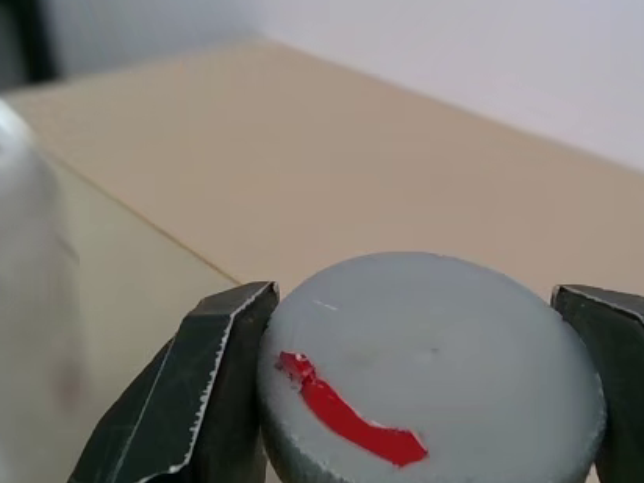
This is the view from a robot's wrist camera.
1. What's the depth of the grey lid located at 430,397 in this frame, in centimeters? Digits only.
7.6
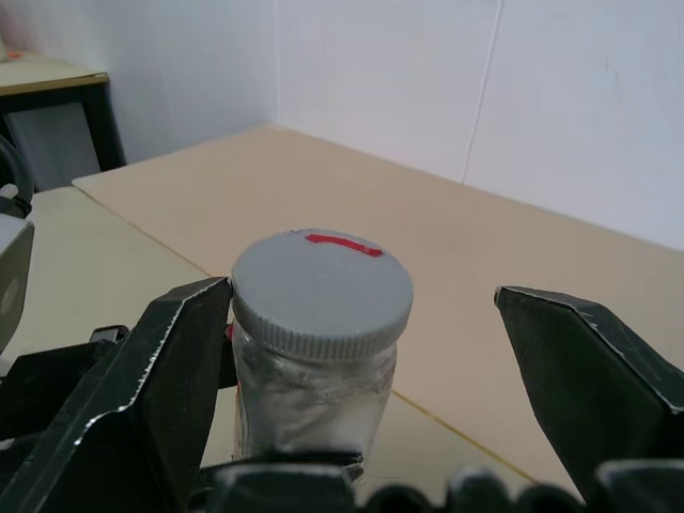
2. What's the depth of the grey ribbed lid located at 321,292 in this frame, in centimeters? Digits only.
9.2
